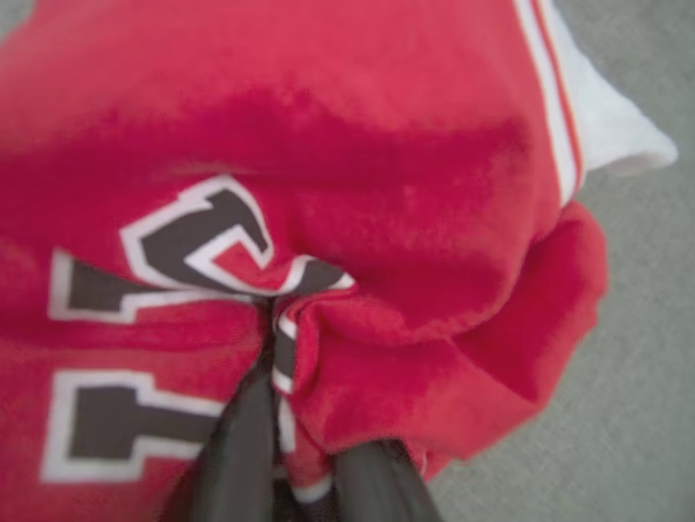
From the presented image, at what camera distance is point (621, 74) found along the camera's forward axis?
0.157 m

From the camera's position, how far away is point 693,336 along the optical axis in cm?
15.8

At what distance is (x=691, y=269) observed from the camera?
160mm

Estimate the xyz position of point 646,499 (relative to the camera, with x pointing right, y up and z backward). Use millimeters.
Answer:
(113, -91, -144)

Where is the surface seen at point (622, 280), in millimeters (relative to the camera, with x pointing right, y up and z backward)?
(104, -8, -147)

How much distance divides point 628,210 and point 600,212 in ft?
0.049

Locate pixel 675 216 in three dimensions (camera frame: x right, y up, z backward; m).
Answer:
(0.136, 0.019, -0.160)

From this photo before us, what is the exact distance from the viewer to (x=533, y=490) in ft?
0.421

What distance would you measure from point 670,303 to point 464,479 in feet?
0.365

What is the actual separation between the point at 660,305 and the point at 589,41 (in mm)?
111

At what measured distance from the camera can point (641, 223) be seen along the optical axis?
153 millimetres

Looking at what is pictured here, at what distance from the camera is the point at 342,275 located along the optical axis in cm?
7.9

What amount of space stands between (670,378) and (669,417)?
1.5cm

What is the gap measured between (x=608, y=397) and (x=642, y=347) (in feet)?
0.083

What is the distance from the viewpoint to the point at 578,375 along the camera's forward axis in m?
0.137

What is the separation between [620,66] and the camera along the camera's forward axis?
0.157 metres

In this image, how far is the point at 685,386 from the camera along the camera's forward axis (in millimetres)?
154

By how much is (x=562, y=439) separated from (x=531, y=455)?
1.4 centimetres
